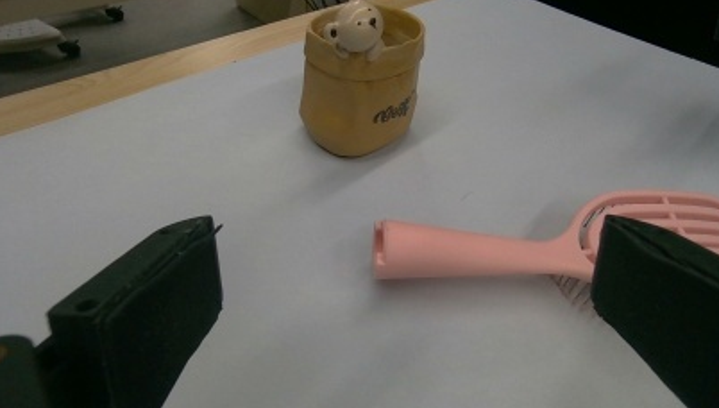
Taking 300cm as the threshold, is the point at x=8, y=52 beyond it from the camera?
No.
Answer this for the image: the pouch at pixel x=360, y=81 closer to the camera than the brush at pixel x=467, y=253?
No.
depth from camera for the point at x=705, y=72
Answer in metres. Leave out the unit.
0.39
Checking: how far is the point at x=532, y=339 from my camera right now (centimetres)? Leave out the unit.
19
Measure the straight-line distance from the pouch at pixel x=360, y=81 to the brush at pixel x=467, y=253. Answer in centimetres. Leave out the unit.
12
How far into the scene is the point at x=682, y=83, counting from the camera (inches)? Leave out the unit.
15
